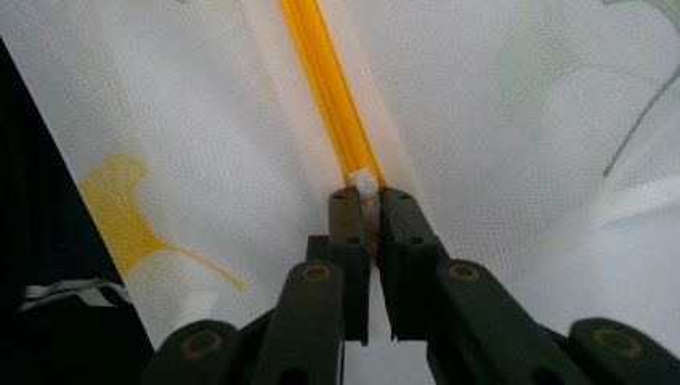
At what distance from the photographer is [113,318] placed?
267 millimetres

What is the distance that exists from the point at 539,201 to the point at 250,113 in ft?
0.35

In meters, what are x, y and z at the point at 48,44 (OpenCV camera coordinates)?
(-0.092, -0.047, 0.109)

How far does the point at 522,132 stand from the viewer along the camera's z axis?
12.1 centimetres

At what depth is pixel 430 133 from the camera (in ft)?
0.41

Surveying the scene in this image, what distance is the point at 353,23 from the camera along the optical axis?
11.6 cm

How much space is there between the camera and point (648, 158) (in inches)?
4.83

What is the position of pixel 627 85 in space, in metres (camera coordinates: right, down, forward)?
(0.101, -0.037, 0.121)

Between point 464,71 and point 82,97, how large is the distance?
12.6 cm

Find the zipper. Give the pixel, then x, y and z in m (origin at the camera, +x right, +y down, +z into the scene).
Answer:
(327,82), at (-0.004, -0.037, 0.119)

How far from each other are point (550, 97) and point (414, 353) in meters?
0.10

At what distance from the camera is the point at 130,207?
12.0 centimetres

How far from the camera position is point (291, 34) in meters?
0.12

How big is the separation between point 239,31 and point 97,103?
0.172 ft

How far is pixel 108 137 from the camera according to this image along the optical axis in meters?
0.12

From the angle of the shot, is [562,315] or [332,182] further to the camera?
[562,315]
